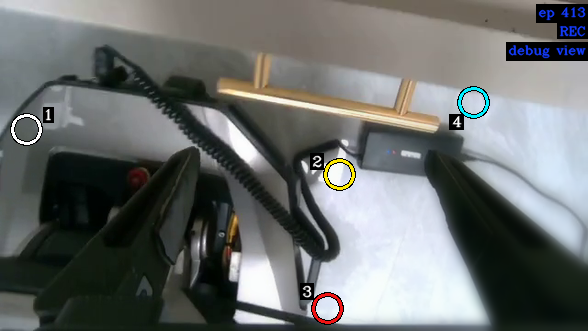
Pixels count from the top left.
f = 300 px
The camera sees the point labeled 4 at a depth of 650 millimetres.
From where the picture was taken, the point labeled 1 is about 431 millimetres away.
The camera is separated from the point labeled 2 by 742 millimetres.
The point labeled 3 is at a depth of 919 millimetres.
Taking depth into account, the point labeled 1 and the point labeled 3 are 847 millimetres apart.
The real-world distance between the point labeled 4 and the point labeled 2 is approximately 332 millimetres.
